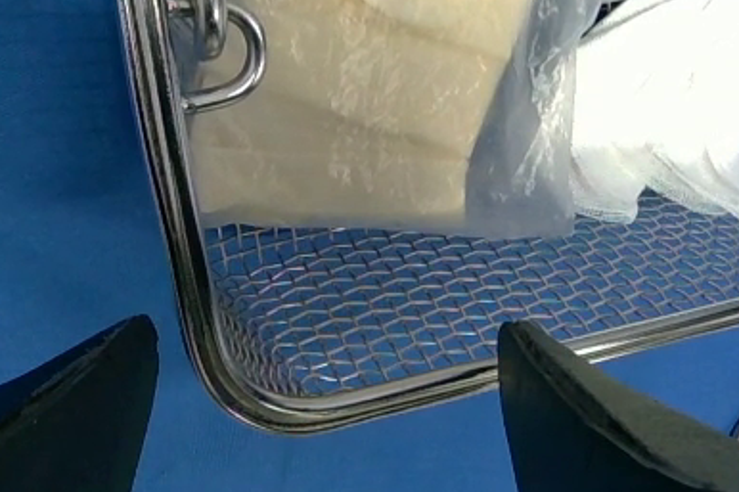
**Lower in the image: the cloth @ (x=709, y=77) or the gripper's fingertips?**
The gripper's fingertips

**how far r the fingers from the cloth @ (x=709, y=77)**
About 13.1 cm

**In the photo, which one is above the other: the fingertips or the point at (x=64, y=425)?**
The fingertips

